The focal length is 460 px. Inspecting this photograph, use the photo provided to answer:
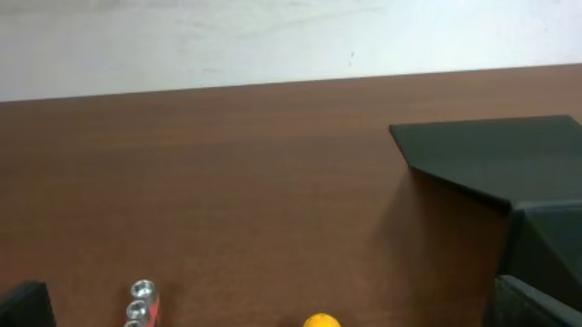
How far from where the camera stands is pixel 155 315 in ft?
0.925

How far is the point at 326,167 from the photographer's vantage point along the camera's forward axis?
44.1 cm

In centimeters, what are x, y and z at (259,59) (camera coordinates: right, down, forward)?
(-4.2, -13.5, 58.6)

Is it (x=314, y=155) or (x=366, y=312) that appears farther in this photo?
(x=314, y=155)

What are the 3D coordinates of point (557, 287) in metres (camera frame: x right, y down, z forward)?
(0.132, 0.061, 0.233)

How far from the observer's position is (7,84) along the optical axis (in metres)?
0.560

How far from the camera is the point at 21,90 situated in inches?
22.32

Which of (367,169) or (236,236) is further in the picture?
(367,169)

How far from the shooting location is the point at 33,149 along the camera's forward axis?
0.475 m

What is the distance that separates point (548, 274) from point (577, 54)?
1.686ft

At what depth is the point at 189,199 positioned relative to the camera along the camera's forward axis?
401 mm

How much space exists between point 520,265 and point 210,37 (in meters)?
0.434

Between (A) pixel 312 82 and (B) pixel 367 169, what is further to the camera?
(A) pixel 312 82

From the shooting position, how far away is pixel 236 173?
0.434m

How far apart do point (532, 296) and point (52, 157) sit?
1.565ft

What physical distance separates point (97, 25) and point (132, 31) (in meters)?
0.042

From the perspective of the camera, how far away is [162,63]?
57.3 centimetres

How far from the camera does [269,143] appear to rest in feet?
1.567

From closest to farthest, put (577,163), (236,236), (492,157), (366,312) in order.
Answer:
(366,312) < (236,236) < (577,163) < (492,157)

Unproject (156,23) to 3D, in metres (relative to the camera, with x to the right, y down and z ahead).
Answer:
(-0.165, -0.173, 0.545)

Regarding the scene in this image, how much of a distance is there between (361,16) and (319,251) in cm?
34.5

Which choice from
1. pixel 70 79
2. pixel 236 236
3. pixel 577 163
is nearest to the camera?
pixel 236 236

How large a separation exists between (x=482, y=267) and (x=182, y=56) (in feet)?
1.378
